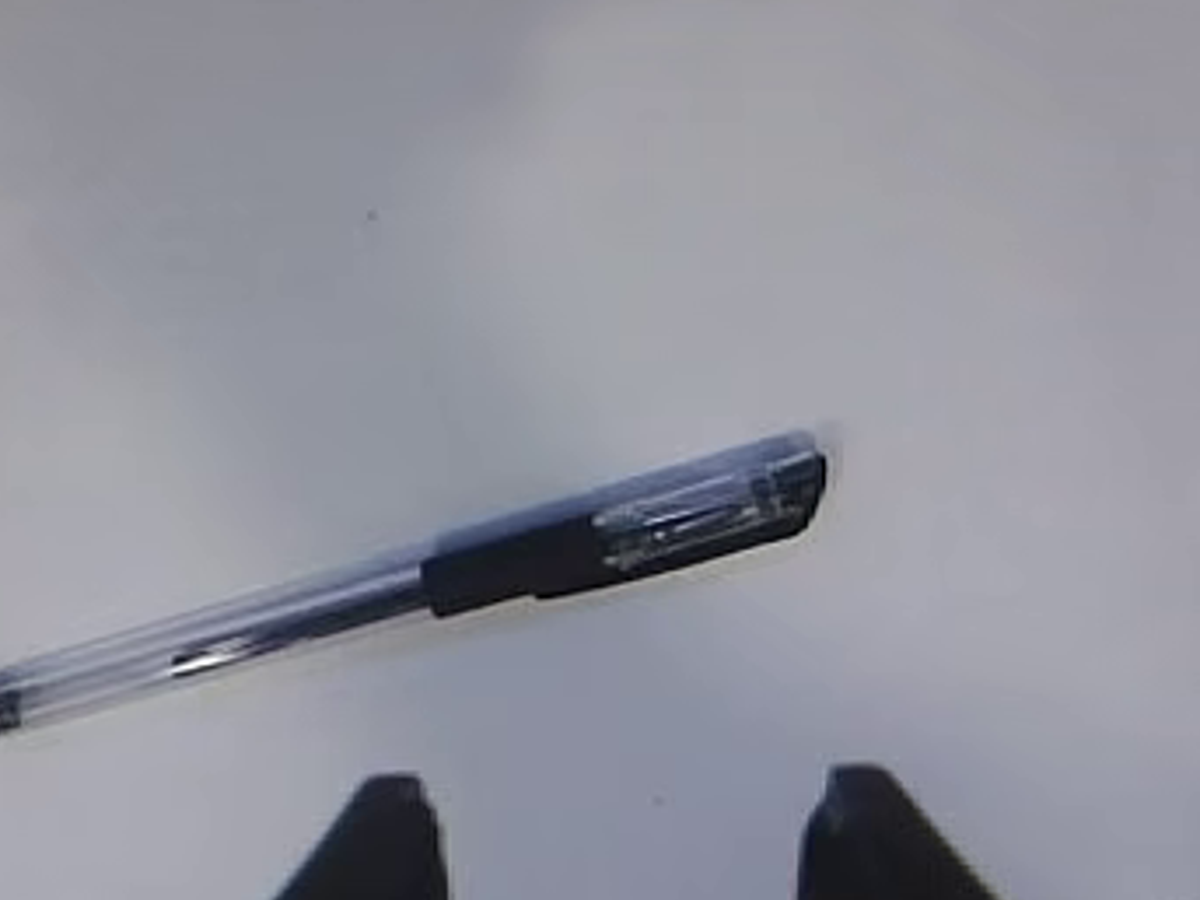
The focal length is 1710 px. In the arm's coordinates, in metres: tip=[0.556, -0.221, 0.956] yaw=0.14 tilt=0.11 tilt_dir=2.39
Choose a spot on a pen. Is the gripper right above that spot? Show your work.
Pen: pixel (746, 495)
Spot straight below the gripper: (660, 283)
Error right in the image ~ 0.014 m
Error up in the image ~ -0.033 m
Image right, in the arm's axes = (cos(yaw), sin(yaw)) = (cos(0.14), sin(0.14)) = (0.990, 0.140)
Image up, in the arm's axes = (-sin(yaw), cos(yaw)) = (-0.140, 0.990)
Move = error right * image right + error up * image up = 0.014 * (0.990, 0.140) + (-0.033) * (-0.140, 0.990) = (0.018, -0.031) m
Target = tip + move = (0.556, -0.221) + (0.018, -0.031) = (0.574, -0.252) m
Length of the move = sqrt(0.018**2 + (-0.031)**2) = 0.036 m
Lined up (within 0.02 m)? 0.036 >= 0.02, so no
